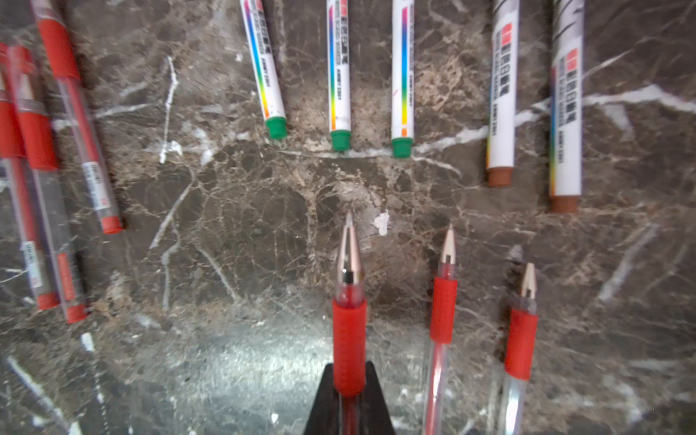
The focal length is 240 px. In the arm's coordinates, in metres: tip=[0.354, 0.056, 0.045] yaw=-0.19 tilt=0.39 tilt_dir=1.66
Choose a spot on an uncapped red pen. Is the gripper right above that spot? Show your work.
Uncapped red pen: at (349, 323)
Going straight down, the gripper lands at: (350, 311)
Offset right in the image ≈ 0.004 m
Offset up in the image ≈ 0.025 m (as if seen from straight overhead; perspective puts the point's pixel below the landing spot)
Image right, in the arm's axes = (cos(yaw), sin(yaw)) = (cos(-0.19), sin(-0.19)) = (0.982, -0.189)
Image up, in the arm's axes = (-sin(yaw), cos(yaw)) = (0.189, 0.982)
Move = offset right × image right + offset up × image up = 0.004 × (0.982, -0.189) + 0.025 × (0.189, 0.982) = (0.009, 0.024) m
New position = tip + move = (0.354, 0.056) + (0.009, 0.024) = (0.363, 0.080) m
Distance to move = √(0.009² + 0.024²) = 0.026 m
Lined up (within 0.02 m)? 0.026 ≥ 0.02, so no
